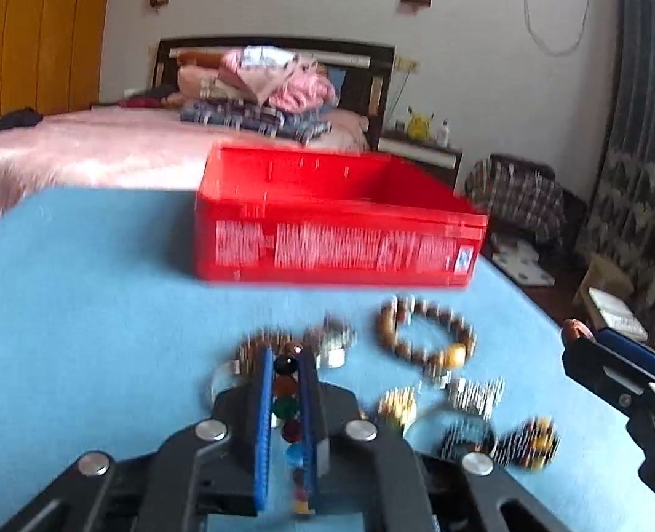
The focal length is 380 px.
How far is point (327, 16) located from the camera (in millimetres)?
2195

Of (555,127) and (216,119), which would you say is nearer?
(216,119)

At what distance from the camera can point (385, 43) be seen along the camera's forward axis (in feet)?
7.110

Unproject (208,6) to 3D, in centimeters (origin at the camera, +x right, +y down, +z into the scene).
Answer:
(-88.1, -206.6, 237.2)

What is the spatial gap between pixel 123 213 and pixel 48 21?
11.235 ft

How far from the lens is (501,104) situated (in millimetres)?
2093

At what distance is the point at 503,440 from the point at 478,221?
18.9 centimetres

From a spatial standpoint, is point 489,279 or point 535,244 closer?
point 489,279

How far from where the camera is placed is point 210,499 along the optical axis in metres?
0.056

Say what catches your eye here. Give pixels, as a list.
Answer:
- bead bracelet [286,417]

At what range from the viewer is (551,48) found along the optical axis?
71.69 inches

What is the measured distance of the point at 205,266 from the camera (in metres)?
0.269

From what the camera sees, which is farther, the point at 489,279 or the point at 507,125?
the point at 507,125

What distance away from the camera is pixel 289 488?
140 millimetres

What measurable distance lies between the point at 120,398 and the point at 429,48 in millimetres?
2552

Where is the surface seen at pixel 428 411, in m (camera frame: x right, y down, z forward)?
(0.058, 0.080, 0.194)

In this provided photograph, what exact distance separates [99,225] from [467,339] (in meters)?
0.357

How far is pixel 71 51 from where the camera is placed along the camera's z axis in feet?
8.098
